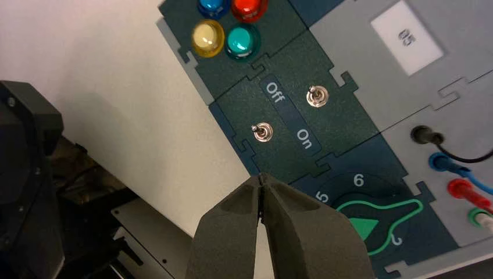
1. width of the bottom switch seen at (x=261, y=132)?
17 mm.
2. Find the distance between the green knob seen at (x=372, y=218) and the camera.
179 mm.
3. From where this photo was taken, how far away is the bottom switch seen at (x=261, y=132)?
221 mm.
